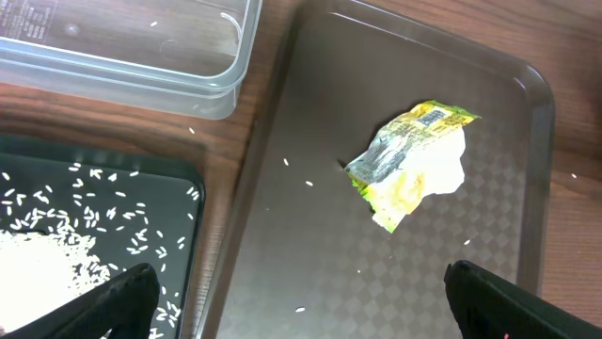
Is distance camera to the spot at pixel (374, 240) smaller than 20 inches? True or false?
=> True
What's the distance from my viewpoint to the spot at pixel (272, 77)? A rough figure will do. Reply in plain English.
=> The depth at the spot at pixel (272, 77) is 11 inches.
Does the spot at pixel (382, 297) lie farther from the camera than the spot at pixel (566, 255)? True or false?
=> False
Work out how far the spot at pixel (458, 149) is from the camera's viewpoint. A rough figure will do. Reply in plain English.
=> The range from the camera to the spot at pixel (458, 149) is 11 inches.
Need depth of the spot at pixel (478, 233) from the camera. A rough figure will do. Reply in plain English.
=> Along the camera's viewing axis, the spot at pixel (478, 233) is 12 inches out.
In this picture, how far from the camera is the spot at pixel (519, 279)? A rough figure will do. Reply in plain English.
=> From where the picture was taken, the spot at pixel (519, 279) is about 12 inches away.
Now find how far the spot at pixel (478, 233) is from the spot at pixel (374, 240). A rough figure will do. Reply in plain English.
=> A straight line from the spot at pixel (374, 240) to the spot at pixel (478, 233) would be 4 inches long.
